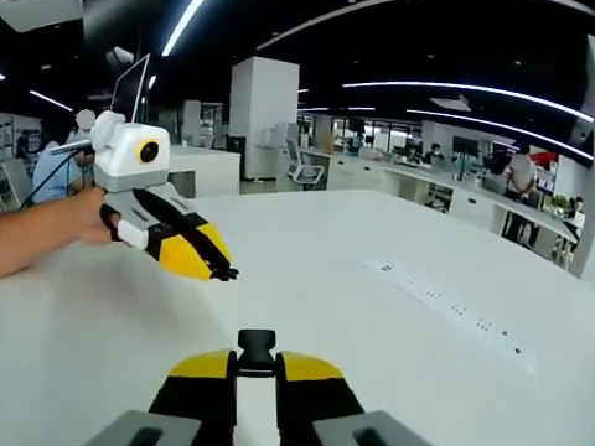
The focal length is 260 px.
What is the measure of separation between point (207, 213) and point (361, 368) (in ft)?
1.444

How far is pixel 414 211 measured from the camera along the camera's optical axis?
2.413 feet

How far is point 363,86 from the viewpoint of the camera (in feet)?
15.389

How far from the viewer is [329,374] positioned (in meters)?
0.083

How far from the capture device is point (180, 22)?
8.031ft

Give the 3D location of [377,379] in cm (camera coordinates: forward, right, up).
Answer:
(17.3, 6.8, -12.1)

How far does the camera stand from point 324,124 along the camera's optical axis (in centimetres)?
495.1

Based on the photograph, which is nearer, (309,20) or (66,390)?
(66,390)

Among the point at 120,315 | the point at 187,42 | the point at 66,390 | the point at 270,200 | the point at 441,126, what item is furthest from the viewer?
the point at 441,126

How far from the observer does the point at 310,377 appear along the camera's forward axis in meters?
0.082

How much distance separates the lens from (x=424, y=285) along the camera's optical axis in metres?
0.324

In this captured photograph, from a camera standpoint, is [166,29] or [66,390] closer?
[66,390]

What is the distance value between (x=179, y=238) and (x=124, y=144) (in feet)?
0.350

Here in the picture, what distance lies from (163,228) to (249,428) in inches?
6.80

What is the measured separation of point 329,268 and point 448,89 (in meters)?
4.995

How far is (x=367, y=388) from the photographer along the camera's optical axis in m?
0.165

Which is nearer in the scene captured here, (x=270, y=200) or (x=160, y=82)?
(x=270, y=200)

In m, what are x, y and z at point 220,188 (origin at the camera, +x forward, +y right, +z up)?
(2.049, -0.622, 0.283)

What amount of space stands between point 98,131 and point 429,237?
1.952ft

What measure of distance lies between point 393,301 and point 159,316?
254mm

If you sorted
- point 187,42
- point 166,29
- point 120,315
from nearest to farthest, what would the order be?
point 120,315
point 166,29
point 187,42

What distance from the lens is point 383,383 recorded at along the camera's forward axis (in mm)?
169

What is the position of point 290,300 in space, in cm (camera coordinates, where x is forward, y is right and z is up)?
(26.9, -0.6, -8.2)
